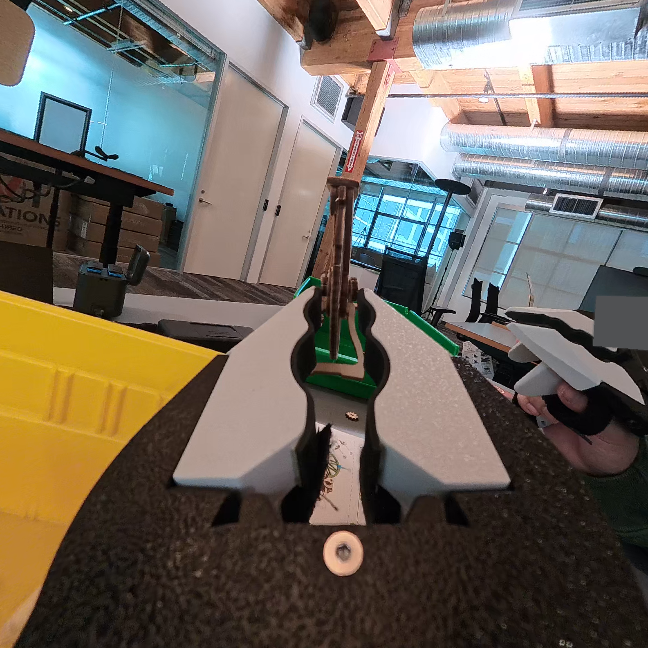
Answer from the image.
In this photo, does pixel column 178, row 247 lie less than 28ft from the point the shot was taken from? (Y/N) Answer: Y
In this picture, how far from the camera is pixel column 467, row 78, in feet? Round it. Answer: 14ft
What distance separates pixel column 587, row 469 from pixel column 178, row 405, in feet? Round it. Answer: 1ft
Is pixel column 178, row 405 or is pixel column 587, row 469 the farther one from the camera? Answer: pixel column 587, row 469
Find the distance between pixel column 77, row 43 and the camera. [feet] Round it. Answer: 9ft
How far is pixel column 38, row 79 from where the picture was taken, in feet? Round it. Answer: 9ft
Say how far pixel column 77, row 43 is from pixel column 178, row 247. [feet] Round it. Answer: 6ft
